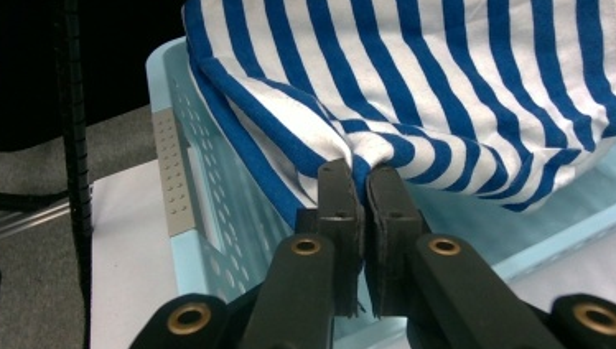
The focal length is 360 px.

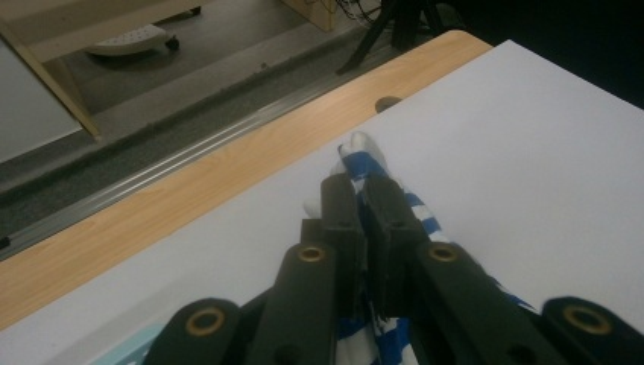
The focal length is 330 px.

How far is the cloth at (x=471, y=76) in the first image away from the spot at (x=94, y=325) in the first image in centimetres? about 24.8 cm
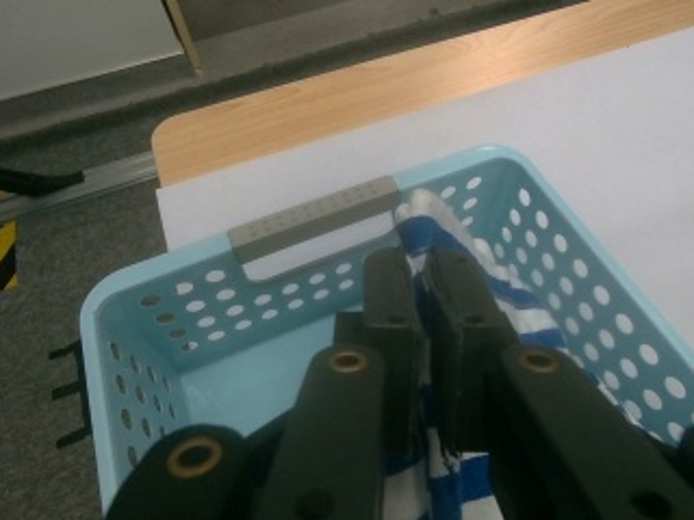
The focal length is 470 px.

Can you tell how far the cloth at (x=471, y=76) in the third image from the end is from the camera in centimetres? about 15.4 cm
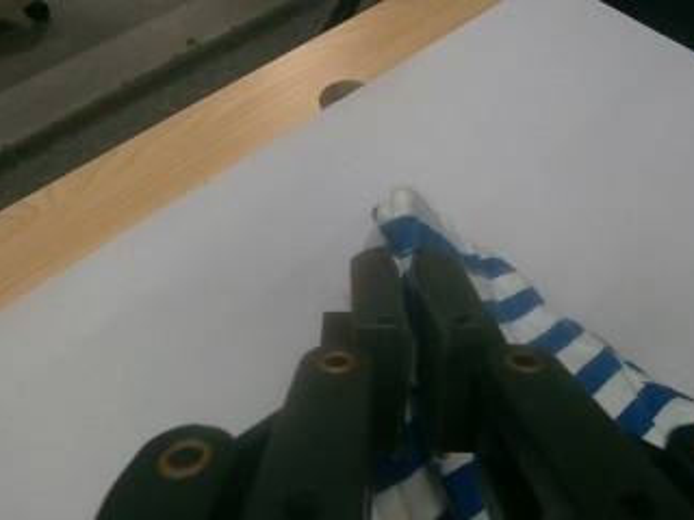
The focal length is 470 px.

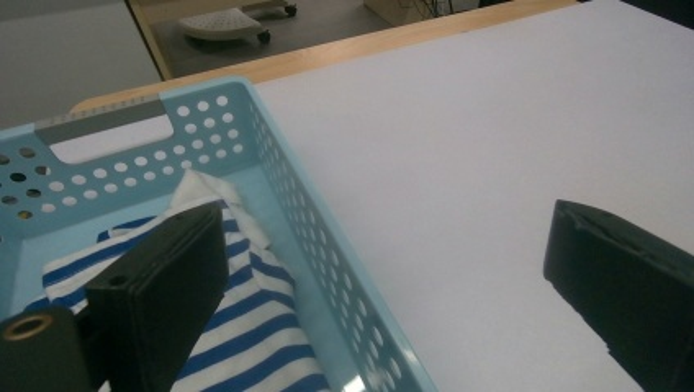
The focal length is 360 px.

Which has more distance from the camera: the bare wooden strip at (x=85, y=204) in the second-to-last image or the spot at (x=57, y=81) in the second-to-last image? the spot at (x=57, y=81) in the second-to-last image
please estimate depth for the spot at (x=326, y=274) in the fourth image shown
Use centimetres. about 29.9 cm
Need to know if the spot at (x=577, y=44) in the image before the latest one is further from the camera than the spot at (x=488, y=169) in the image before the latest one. yep
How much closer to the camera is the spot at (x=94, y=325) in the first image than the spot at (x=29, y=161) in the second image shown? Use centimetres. 94.3 cm
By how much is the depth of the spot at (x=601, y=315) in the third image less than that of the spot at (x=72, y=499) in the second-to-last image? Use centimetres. 3.5 cm
